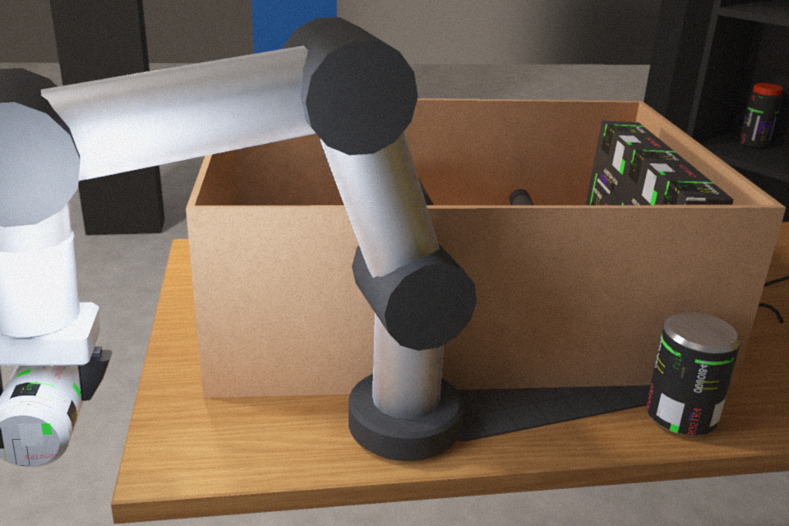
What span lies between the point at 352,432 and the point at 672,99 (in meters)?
1.86

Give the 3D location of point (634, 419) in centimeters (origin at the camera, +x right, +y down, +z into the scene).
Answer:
(25.6, 16.7, 84.5)

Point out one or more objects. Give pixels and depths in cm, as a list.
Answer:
- can (692,373): 78.3 cm

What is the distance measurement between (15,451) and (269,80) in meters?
0.35

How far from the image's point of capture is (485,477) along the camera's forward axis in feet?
2.50

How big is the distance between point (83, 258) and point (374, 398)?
2.13 meters

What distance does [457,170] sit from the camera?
1181 mm

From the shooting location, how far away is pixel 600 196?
42.36 inches

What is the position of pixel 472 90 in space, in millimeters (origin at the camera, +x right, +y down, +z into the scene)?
(475, -1042, 4804)

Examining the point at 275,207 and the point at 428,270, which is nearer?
the point at 428,270

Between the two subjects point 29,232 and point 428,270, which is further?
point 428,270

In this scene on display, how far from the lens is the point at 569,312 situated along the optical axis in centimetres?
84.5

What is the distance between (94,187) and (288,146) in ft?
5.97

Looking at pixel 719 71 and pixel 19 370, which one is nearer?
pixel 19 370

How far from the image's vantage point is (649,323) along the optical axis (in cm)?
86.0

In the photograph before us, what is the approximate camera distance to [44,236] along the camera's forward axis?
57.6cm

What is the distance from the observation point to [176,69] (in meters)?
0.58

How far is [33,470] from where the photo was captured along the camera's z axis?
1742 mm
